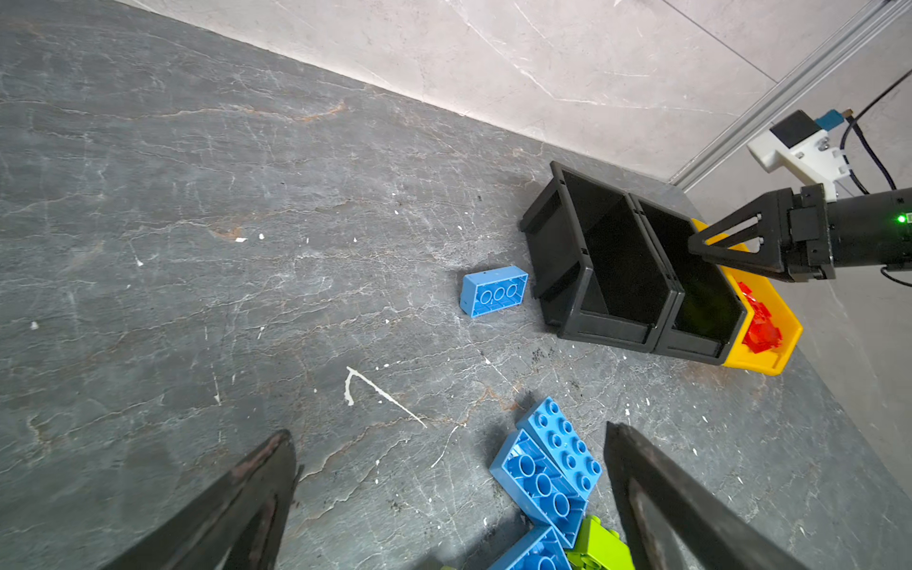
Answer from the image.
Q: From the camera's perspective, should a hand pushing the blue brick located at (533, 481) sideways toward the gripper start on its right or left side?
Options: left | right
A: right
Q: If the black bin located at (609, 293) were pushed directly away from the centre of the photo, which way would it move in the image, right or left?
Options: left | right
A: right
